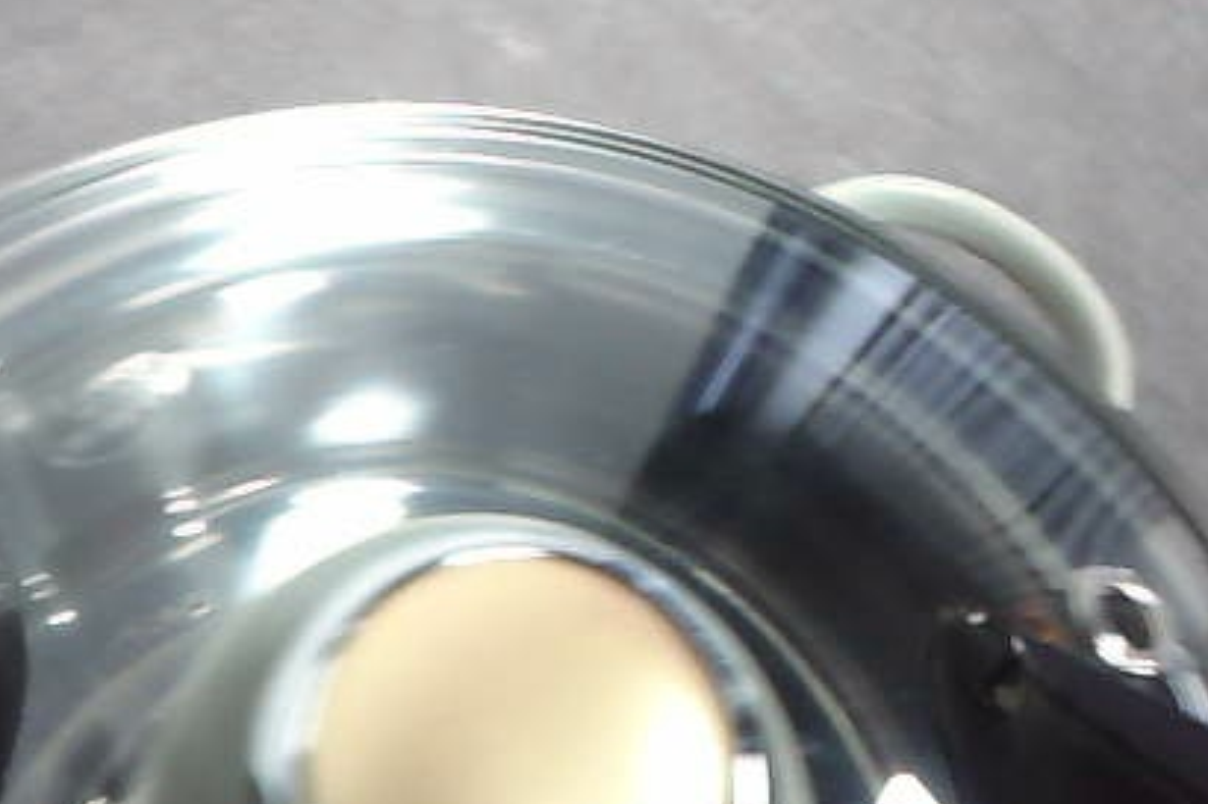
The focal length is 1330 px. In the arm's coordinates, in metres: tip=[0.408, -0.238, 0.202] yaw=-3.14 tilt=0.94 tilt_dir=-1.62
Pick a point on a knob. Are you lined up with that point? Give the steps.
Knob: pixel (520, 776)
Spot straight below the gripper: (480, 648)
Offset right in the image ~ 0.003 m
Offset up in the image ~ -0.014 m
Image right, in the arm's axes = (cos(yaw), sin(yaw)) = (cos(-3.14), sin(-3.14)) = (-1.000, -0.002)
Image up, in the arm's axes = (-sin(yaw), cos(yaw)) = (0.002, -1.000)
Move = offset right * image right + offset up * image up = 0.003 * (-1.000, -0.002) + (-0.014) * (0.002, -1.000) = (-0.003, 0.014) m
Goal = tip + move = (0.408, -0.238) + (-0.003, 0.014) = (0.405, -0.224) m
Distance to move = sqrt((-0.003)**2 + 0.014**2) = 0.014 m
Lined up (within 0.02 m)? 0.014 < 0.02, so yes
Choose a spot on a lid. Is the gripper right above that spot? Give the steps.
Lid: pixel (257, 322)
Spot straight below the gripper: (480, 648)
Offset right in the image ~ -0.034 m
Offset up in the image ~ 0.080 m
Image right, in the arm's axes = (cos(yaw), sin(yaw)) = (cos(-3.14), sin(-3.14)) = (-1.000, -0.002)
Image up, in the arm's axes = (-sin(yaw), cos(yaw)) = (0.002, -1.000)
Move = offset right * image right + offset up * image up = -0.034 * (-1.000, -0.002) + 0.080 * (0.002, -1.000) = (0.034, -0.080) m
Goal = tip + move = (0.408, -0.238) + (0.034, -0.080) = (0.442, -0.318) m
Distance to move = sqrt(0.034**2 + (-0.080)**2) = 0.087 m
Lined up (within 0.02 m)? 0.087 >= 0.02, so no
